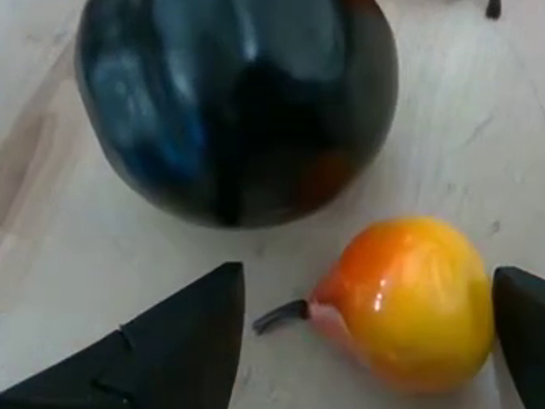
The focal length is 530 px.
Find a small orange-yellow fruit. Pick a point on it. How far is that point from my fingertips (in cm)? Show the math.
Where the fingertips would meet: at (371, 286), depth ≈ 11.0 cm
Small orange-yellow fruit: at (407, 301), depth ≈ 8.7 cm
Ahead = object depth - fingertip depth = 8.7 - 11.0 = -2.3 cm
Right of the fingertips ≈ 0.4 cm
Down from the fingertips ≈ -0.1 cm
Total distance = √(ahead² + right² + down²) = √((-2.3)² + 0.4² + (-0.1)²) = 2.3 cm
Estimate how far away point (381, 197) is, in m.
0.118
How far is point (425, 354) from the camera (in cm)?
8.7
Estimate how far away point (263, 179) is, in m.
0.083
